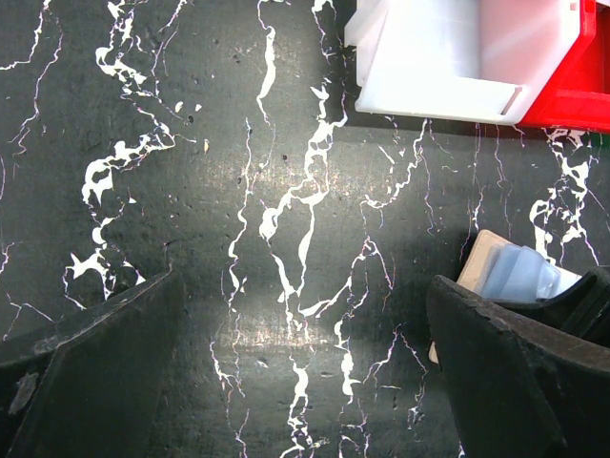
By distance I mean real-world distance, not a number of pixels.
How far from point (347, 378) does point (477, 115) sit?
0.199m

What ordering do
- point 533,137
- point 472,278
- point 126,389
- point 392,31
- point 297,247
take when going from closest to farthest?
point 126,389, point 392,31, point 297,247, point 472,278, point 533,137

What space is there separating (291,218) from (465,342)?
0.573 ft

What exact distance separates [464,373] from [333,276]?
0.560ft

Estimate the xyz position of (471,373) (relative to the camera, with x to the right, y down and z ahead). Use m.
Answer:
(0.045, 0.039, 0.109)

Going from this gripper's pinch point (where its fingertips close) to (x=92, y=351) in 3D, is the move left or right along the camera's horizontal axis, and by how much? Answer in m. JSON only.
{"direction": "left", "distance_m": 0.045}

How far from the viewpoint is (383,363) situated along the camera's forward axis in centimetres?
29.0

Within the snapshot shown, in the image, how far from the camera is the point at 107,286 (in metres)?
0.247

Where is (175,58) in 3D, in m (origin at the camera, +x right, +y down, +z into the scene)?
(-0.081, -0.106, 0.258)

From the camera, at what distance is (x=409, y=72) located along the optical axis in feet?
0.802

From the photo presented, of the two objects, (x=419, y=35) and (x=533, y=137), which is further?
(x=533, y=137)

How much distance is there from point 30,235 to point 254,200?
13.1 cm

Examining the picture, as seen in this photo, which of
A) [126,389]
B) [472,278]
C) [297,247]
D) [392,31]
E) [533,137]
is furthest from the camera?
[533,137]

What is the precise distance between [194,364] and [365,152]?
0.591 feet

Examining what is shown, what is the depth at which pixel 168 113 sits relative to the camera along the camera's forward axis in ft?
0.841

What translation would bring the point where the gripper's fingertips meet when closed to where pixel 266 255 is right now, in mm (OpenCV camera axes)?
(-24, -2, 121)

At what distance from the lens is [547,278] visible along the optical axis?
28.7 cm

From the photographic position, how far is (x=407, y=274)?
0.969ft

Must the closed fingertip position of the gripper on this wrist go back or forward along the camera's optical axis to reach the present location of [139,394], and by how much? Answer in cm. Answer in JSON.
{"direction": "back", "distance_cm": 3.6}

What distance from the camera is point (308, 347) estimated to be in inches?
10.89

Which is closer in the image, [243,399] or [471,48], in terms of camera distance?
[243,399]

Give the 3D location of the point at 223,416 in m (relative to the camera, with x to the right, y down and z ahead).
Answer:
(-0.052, 0.120, 0.262)

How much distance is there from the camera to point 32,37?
23.8 cm

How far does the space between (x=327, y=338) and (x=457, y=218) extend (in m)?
0.132

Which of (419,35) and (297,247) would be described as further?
(419,35)

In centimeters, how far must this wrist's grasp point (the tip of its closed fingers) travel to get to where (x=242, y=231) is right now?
12.5

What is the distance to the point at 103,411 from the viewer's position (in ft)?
0.306
